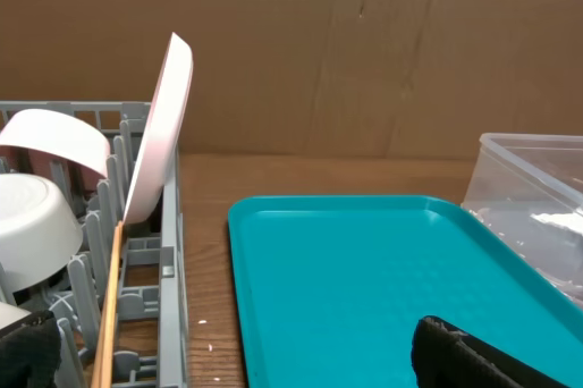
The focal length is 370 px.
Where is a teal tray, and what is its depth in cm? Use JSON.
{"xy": [354, 263], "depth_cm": 38.7}
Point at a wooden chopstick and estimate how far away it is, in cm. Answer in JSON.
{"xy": [104, 339], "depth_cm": 23.8}
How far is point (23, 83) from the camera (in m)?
0.550
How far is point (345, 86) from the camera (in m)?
0.577
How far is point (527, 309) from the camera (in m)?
0.341
